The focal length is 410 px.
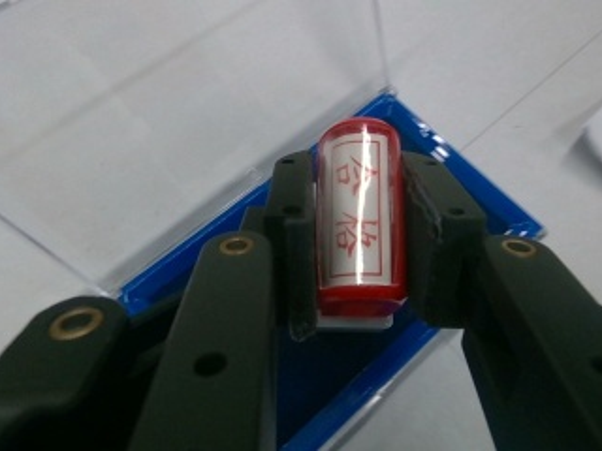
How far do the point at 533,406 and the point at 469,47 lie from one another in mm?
186

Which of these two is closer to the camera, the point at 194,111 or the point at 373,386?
the point at 373,386

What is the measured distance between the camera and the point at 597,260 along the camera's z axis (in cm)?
15.3

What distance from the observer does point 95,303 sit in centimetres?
6.8

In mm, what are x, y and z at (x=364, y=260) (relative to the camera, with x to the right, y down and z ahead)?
(15, 8, 95)

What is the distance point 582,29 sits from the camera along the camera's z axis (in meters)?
0.195

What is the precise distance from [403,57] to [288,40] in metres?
0.057

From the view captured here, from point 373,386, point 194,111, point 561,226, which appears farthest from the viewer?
point 194,111

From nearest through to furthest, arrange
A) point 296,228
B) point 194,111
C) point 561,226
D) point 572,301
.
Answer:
point 572,301 → point 296,228 → point 561,226 → point 194,111

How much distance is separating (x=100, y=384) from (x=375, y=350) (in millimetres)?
96

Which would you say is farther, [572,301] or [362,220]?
[362,220]

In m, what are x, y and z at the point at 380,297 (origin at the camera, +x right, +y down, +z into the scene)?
(0.019, 0.017, 0.094)

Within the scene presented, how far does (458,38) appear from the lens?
197mm

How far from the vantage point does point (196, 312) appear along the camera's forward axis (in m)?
0.063

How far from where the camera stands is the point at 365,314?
4.00 inches

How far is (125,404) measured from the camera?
0.211 feet

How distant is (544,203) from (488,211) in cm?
3.4

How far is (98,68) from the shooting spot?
203 millimetres

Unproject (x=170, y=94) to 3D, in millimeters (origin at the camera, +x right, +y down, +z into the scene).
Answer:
(-61, -61, 195)

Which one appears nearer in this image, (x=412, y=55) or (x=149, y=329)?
(x=149, y=329)

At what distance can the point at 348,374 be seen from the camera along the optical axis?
132 mm

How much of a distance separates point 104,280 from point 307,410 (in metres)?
0.094

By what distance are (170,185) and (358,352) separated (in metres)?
0.105
